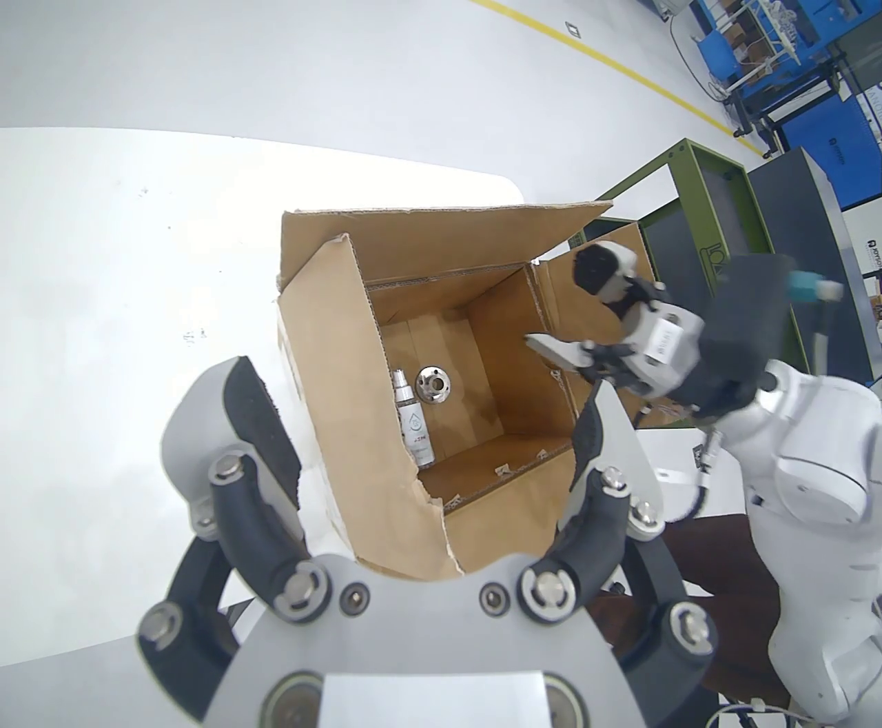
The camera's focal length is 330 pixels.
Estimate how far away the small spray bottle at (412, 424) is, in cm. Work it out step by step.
Physical size ≈ 14.1 cm
Edges: (398, 368), (424, 467)
Apparent size = sqrt((424 - 398)^2 + (467 - 368)^2) = 102 px
Depth = focal length * physical size / apparent size = 330 * 14.1 / 102 = 45.6 cm
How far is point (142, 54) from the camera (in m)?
0.955
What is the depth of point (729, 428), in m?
0.239
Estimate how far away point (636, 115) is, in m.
2.466
